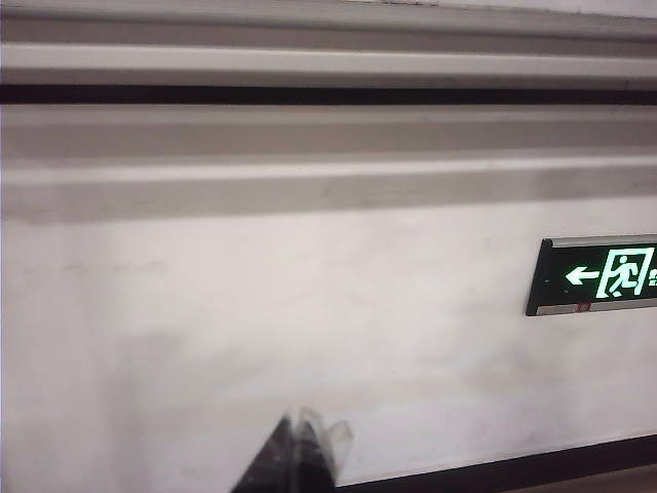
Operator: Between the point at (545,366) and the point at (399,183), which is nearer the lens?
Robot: The point at (399,183)
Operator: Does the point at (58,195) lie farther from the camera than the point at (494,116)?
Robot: No
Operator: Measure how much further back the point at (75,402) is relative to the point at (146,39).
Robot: 442 mm
